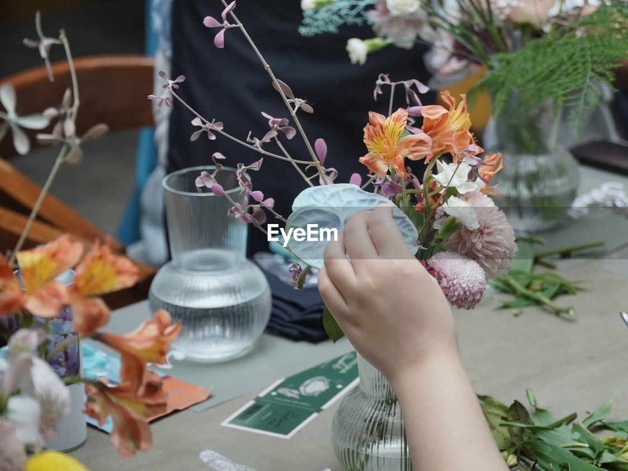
Query: At what distance from the camera does the black smartphone on table @ [625, 160] appear? Roughly is fine.
Result: 1631 millimetres
Query: Actual length of the clear glass vase @ [209, 272], please. Roughly is fine.
Result: 181 millimetres
